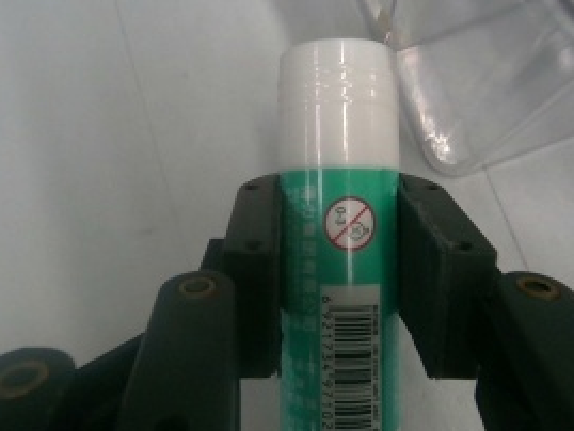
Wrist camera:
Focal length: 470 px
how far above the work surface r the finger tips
Approx. 2.6 centimeters
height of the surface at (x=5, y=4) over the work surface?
Approx. 0.0 centimeters
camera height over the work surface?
Approx. 13.8 centimeters
